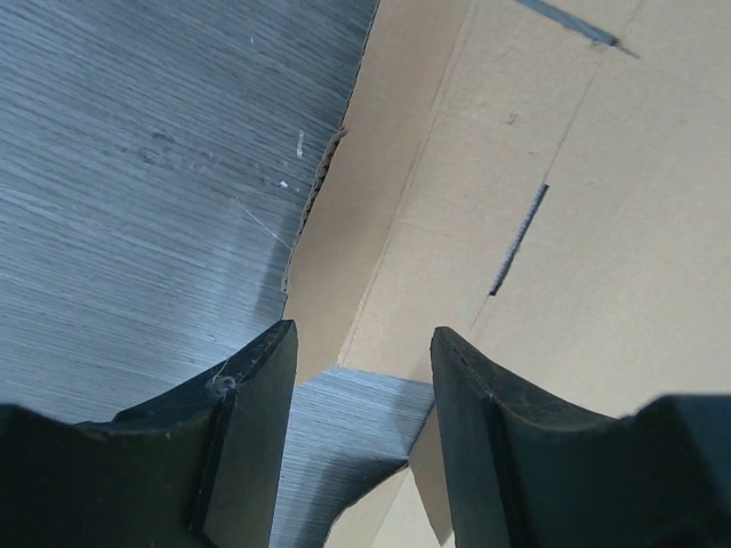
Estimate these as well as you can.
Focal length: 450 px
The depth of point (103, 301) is 19.5cm.
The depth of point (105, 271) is 18.9cm.
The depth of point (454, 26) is 17.0cm.
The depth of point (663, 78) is 19.3cm.
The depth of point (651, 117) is 20.1cm.
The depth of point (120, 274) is 19.1cm.
